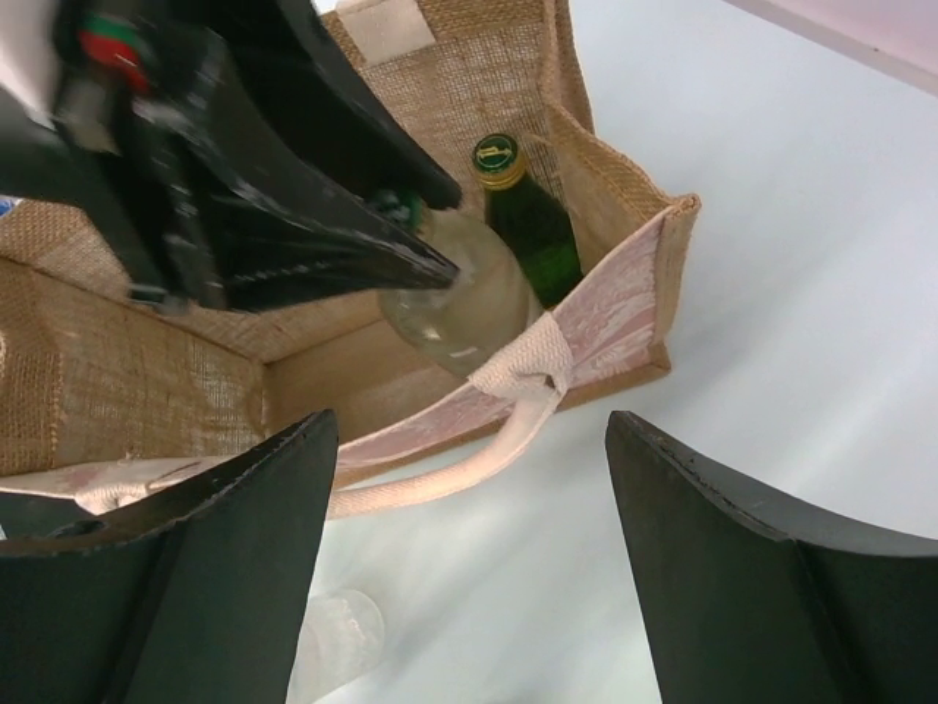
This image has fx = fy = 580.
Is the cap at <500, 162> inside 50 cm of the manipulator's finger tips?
yes
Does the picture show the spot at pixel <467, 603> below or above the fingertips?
below
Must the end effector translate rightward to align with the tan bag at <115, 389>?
no
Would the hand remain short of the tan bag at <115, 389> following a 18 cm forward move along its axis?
no
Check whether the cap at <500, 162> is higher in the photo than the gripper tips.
yes
